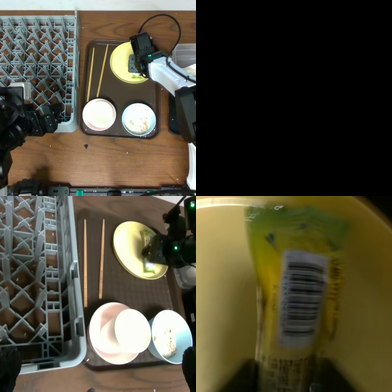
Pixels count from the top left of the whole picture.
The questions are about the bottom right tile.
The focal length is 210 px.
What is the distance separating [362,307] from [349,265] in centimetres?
2.0

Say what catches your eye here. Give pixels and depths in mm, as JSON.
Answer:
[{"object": "yellow-green snack wrapper", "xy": [301, 306], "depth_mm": 76}]

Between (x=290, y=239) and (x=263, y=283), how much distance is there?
0.02 meters

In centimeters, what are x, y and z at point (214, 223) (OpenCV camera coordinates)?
(-3.5, -3.1, 9.3)

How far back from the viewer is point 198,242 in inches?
3.69

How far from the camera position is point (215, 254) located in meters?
0.10

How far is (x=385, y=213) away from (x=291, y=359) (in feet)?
0.26

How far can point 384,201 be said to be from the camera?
0.344ft

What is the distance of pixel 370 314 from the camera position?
0.310 feet

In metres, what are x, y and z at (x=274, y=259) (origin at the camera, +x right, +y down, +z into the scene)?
(-0.007, -0.013, 0.079)

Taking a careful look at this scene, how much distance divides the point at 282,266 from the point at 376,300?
0.05m

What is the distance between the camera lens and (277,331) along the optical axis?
7.5 centimetres

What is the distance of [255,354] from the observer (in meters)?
0.09

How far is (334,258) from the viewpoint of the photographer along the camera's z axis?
8.7 cm

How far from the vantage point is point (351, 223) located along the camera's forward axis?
90mm
